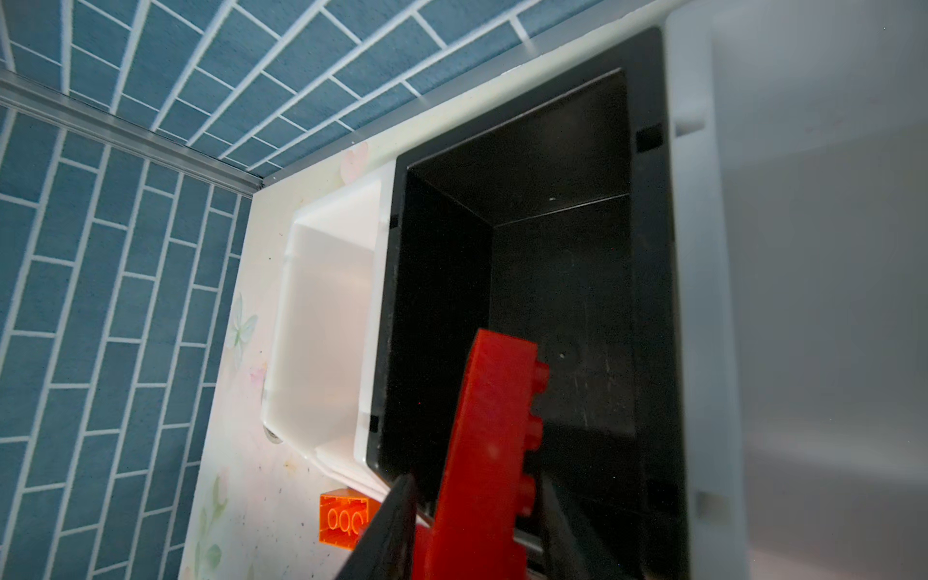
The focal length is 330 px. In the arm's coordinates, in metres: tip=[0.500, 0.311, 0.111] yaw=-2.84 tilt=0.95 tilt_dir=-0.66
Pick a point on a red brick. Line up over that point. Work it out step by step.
Red brick: at (492, 427)
Where the gripper would land: (581, 450)
Offset right in the image ~ 0.017 m, after correcting for the viewing angle (in raw pixels, the point is left of the landing spot)
Offset up in the image ~ 0.017 m
Image right, in the arm's axes = (cos(yaw), sin(yaw)) = (cos(-2.84), sin(-2.84)) = (-0.955, -0.297)
Image up, in the arm's axes = (-sin(yaw), cos(yaw)) = (0.297, -0.955)
Move = offset right * image right + offset up * image up = 0.017 * (-0.955, -0.297) + 0.017 * (0.297, -0.955) = (-0.011, -0.021) m
Goal = tip + move = (0.500, 0.311) + (-0.011, -0.021) = (0.489, 0.290) m
Length of the move = sqrt((-0.011)**2 + (-0.021)**2) = 0.024 m
Already lined up (within 0.02 m)? 0.024 >= 0.02, so no
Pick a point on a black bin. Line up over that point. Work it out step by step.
Black bin: at (552, 150)
Where the gripper would land: (581, 450)
Offset right in the image ~ 0.017 m, after correcting for the viewing angle (in raw pixels, the point is left of the landing spot)
Offset up in the image ~ 0.121 m
Image right, in the arm's axes = (cos(yaw), sin(yaw)) = (cos(-2.84), sin(-2.84)) = (-0.955, -0.297)
Image up, in the arm's axes = (-sin(yaw), cos(yaw)) = (0.297, -0.955)
Move = offset right * image right + offset up * image up = 0.017 * (-0.955, -0.297) + 0.121 * (0.297, -0.955) = (0.020, -0.121) m
Goal = tip + move = (0.500, 0.311) + (0.020, -0.121) = (0.520, 0.190) m
Length of the move = sqrt(0.020**2 + (-0.121)**2) = 0.123 m
Already lined up (within 0.02 m)? 0.123 >= 0.02, so no
